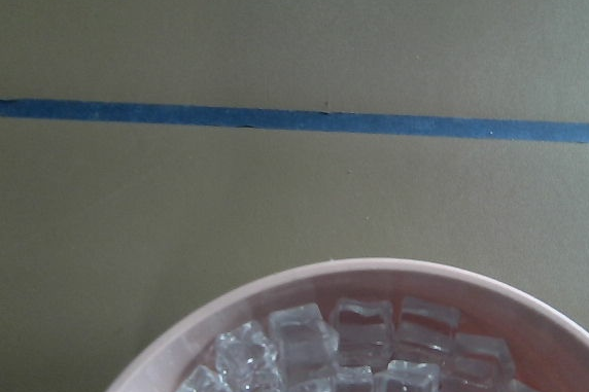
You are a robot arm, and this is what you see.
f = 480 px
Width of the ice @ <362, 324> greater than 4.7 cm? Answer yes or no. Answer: no
